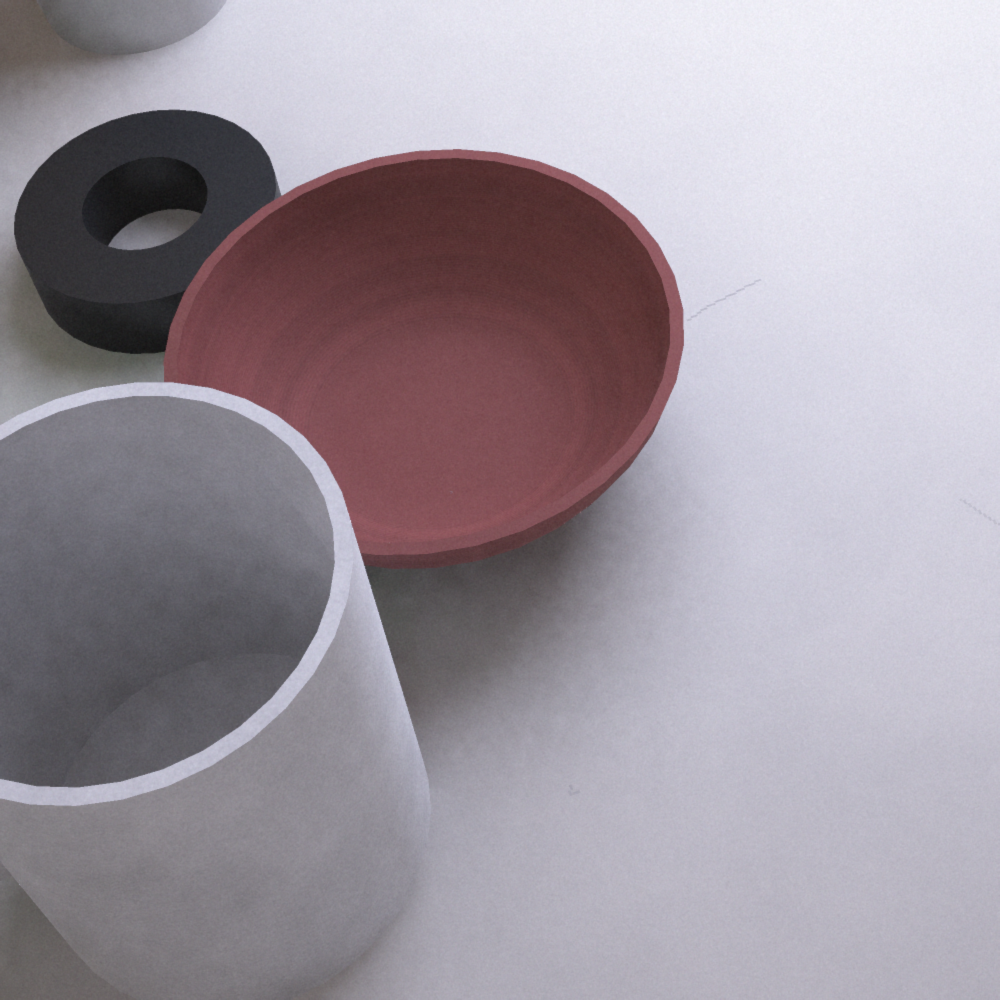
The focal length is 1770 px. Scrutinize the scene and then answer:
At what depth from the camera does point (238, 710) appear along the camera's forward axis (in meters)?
0.375

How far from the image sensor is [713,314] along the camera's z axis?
429mm

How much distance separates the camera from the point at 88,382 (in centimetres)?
43.6

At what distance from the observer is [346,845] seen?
1.027 ft

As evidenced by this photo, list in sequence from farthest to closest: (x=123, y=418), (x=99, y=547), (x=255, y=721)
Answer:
1. (x=99, y=547)
2. (x=123, y=418)
3. (x=255, y=721)

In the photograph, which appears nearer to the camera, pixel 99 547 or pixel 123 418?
pixel 123 418

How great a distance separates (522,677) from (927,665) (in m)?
0.085

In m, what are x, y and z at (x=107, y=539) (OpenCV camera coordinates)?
(-0.075, 0.008, 0.340)

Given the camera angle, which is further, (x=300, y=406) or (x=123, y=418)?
(x=300, y=406)

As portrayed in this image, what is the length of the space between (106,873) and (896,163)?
275 millimetres

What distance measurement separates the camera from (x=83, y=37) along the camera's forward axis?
50.3 cm

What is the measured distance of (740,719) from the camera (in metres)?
0.366

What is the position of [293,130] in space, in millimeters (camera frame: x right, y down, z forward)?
(-56, -100, 481)

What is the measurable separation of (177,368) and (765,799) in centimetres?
15.7

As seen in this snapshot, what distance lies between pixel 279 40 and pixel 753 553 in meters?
0.217

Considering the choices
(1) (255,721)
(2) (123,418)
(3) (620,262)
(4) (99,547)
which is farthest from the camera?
(3) (620,262)

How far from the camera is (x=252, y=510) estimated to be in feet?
1.092

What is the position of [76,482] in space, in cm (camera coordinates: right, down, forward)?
(-7.7, -0.3, 32.4)

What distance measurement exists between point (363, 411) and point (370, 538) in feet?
0.132

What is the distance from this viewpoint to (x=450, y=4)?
504 mm

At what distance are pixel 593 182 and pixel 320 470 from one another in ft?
0.616

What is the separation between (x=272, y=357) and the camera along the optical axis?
1.374ft
